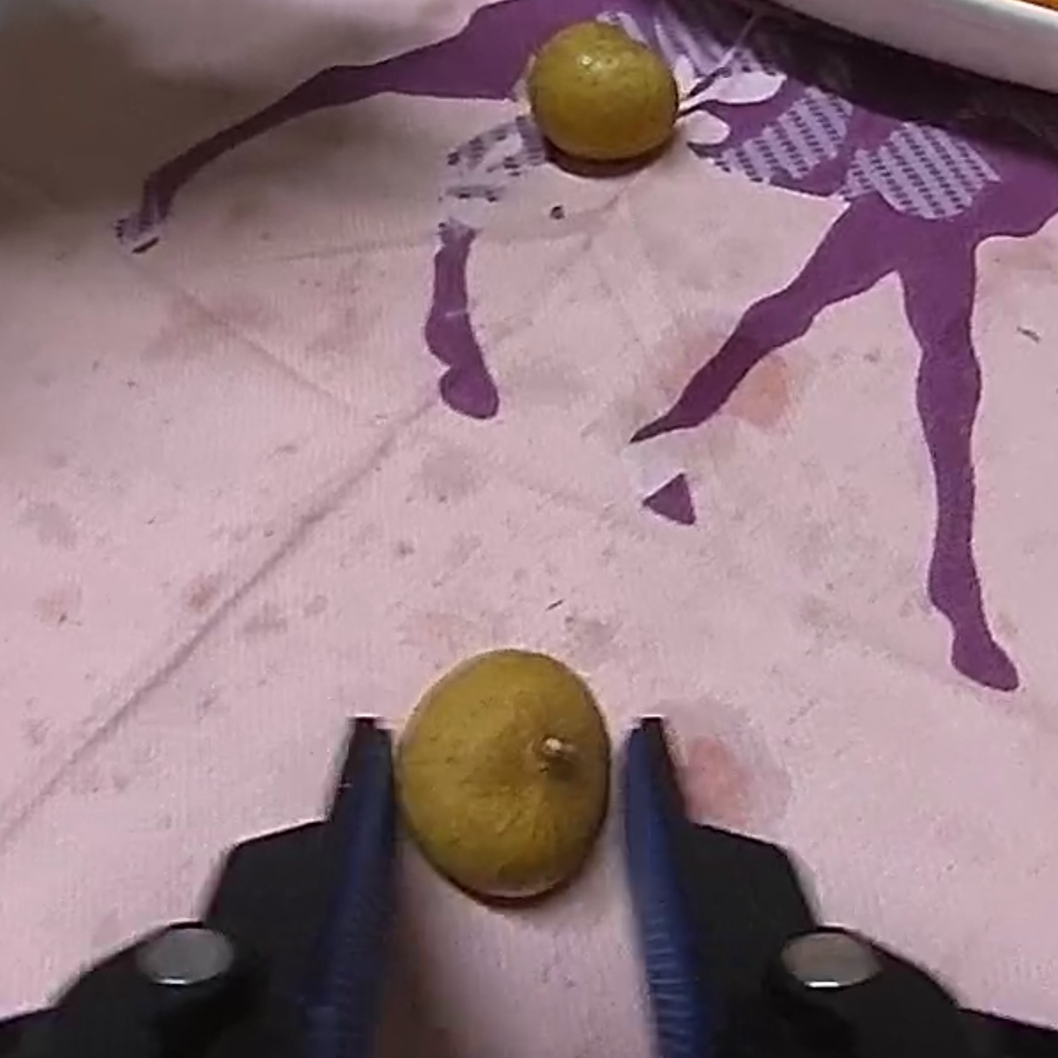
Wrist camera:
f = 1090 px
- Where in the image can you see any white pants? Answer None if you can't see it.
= None
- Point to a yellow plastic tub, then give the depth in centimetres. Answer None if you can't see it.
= None
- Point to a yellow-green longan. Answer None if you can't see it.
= (499, 775)
